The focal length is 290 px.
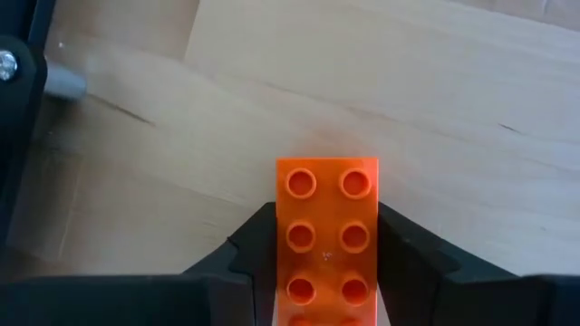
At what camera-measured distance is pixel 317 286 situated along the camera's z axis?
0.086m

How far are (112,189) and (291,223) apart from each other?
83mm

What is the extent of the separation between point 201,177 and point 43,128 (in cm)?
7.8

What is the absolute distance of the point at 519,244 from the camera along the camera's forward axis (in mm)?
94

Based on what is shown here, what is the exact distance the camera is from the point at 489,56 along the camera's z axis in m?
0.092

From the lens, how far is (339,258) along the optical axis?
0.086 meters

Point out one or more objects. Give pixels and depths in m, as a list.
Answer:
- orange block [328,225]: 0.087 m

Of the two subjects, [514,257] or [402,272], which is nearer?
[402,272]

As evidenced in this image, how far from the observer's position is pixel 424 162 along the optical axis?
98 millimetres

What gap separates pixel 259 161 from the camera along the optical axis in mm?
109

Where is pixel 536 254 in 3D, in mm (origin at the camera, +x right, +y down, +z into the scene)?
(78, 28, 93)

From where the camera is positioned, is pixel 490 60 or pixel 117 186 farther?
pixel 117 186

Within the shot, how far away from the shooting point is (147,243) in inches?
4.73

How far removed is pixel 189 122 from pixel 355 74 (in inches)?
2.53

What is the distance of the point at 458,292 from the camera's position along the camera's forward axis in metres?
0.050

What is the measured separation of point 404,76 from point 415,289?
6.7 cm

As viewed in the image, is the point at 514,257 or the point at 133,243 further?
the point at 133,243

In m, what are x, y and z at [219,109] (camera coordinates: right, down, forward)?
(-0.027, -0.021, 0.111)
